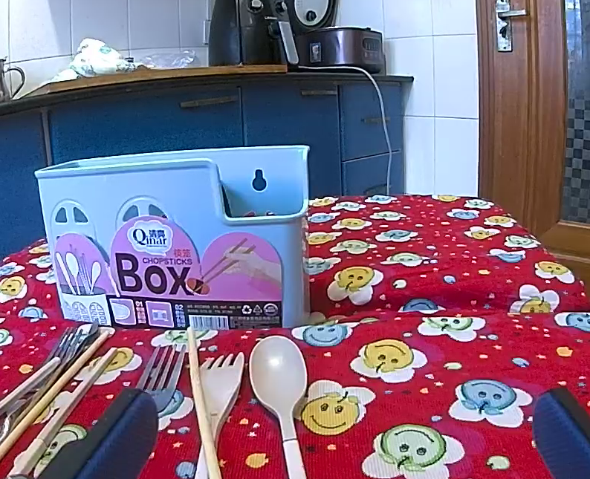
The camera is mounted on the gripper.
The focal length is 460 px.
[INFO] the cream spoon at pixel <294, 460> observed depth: 6.1 inches
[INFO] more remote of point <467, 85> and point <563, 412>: point <467, 85>
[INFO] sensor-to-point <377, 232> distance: 17.5 inches
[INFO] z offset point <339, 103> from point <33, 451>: 44.3 inches
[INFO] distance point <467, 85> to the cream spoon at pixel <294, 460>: 59.4 inches
